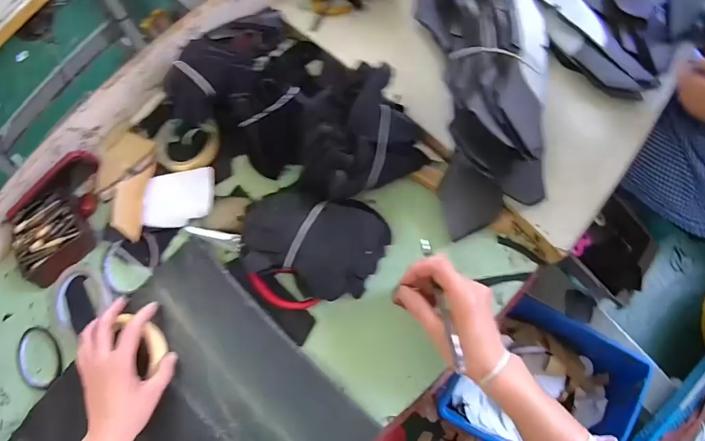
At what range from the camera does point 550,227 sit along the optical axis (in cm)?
44.5

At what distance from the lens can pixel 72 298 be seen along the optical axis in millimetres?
460

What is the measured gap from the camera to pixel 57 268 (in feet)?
1.480

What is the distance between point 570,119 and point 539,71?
9.2cm

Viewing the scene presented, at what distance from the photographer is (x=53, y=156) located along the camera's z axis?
0.454m

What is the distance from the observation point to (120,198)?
0.481 metres

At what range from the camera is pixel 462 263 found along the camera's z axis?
465mm

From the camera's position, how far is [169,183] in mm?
480

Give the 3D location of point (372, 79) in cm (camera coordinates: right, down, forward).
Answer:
(2.0, -14.0, 40.1)

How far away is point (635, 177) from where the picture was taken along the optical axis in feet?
2.291

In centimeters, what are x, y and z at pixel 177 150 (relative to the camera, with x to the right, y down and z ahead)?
(-22.5, -8.8, 50.1)

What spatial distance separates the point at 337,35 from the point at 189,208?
30.7 cm

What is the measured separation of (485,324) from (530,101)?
250mm

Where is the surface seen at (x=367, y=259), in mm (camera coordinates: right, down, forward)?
(16, 41, 441)

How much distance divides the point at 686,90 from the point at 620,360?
55.0cm

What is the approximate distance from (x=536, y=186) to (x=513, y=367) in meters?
0.205

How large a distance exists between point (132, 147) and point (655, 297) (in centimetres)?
150.1

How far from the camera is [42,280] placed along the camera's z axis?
0.444 metres
